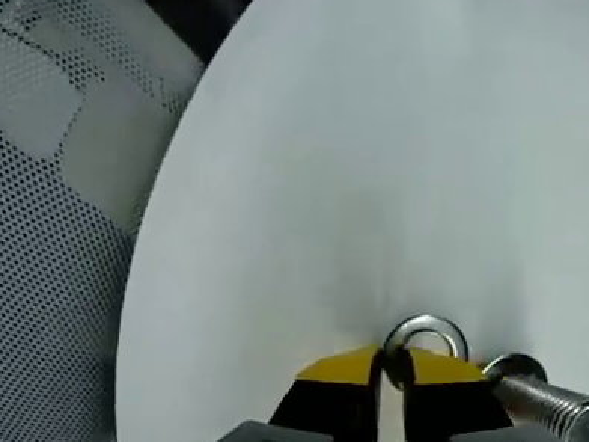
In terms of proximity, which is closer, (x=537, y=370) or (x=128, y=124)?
(x=537, y=370)

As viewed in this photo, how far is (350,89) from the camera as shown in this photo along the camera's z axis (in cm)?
16.3

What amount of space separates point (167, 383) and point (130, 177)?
120mm

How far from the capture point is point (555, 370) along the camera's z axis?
9.7 cm

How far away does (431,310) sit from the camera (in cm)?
12.1

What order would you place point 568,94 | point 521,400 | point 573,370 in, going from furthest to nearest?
point 568,94 > point 573,370 > point 521,400

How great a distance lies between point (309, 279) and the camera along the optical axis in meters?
0.137

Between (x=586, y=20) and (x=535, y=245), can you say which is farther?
(x=586, y=20)

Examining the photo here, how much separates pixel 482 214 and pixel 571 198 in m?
0.057

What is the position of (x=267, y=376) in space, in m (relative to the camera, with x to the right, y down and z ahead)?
(-0.015, 0.067, 0.128)

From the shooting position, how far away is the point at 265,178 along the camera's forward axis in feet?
0.514

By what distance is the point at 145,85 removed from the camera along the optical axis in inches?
6.77

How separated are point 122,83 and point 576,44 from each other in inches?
12.83

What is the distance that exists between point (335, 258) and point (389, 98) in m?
0.090

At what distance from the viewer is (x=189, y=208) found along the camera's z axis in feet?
0.530

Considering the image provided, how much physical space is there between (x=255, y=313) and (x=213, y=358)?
0.102ft

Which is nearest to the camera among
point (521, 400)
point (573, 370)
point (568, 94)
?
point (521, 400)

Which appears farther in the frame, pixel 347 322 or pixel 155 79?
pixel 155 79

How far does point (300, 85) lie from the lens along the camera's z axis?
0.171 meters

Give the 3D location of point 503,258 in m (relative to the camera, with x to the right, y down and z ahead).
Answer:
(0.092, 0.018, 0.120)

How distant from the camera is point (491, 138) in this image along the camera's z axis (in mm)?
138

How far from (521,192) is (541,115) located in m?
0.058

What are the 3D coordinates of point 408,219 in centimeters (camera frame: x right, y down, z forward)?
(5.1, -0.1, 13.5)
